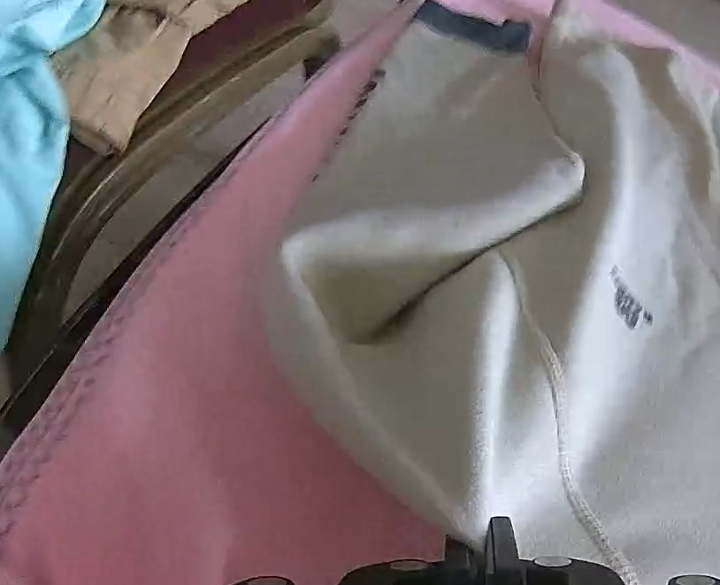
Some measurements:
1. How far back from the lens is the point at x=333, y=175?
31.9cm
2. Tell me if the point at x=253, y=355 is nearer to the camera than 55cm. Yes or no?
Yes
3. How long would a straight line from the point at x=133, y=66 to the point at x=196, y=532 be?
19.8cm
